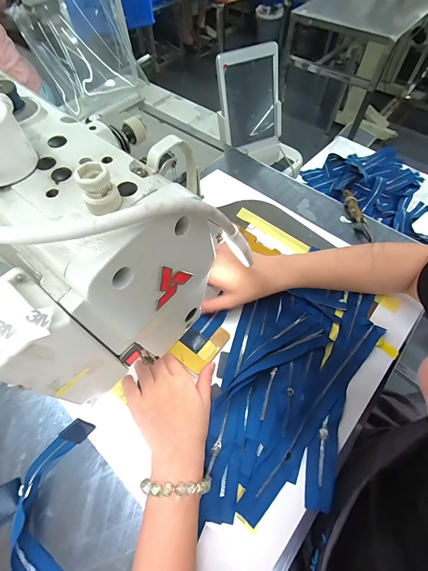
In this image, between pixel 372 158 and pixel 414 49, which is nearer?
pixel 372 158

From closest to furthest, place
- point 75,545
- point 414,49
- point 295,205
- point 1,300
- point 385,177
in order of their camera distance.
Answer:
point 1,300
point 75,545
point 295,205
point 385,177
point 414,49

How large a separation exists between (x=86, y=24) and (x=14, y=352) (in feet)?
2.985

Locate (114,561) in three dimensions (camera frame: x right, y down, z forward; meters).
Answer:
(-0.099, 0.274, 0.280)

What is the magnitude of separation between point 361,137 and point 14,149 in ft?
7.960

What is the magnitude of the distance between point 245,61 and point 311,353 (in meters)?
0.630

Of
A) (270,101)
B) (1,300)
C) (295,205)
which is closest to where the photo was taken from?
(1,300)

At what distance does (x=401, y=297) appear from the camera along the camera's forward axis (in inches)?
16.47

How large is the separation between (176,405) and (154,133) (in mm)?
643

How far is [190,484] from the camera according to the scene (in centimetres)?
26.3

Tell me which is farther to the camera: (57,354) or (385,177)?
(385,177)

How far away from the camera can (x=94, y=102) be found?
0.844 metres

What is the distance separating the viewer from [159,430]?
0.283m

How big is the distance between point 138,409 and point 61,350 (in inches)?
6.37

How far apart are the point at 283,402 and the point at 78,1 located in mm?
1014

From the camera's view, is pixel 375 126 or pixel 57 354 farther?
pixel 375 126

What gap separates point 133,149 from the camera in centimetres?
68.6

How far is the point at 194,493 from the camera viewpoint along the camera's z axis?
0.260 m

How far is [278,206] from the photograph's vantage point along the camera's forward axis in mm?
522

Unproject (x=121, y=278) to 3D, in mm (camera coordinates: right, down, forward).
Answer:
(-55, -4, 167)

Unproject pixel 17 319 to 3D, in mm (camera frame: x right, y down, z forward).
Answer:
(-97, 17, 139)

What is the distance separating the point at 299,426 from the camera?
32.9 centimetres

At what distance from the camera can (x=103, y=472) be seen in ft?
1.036
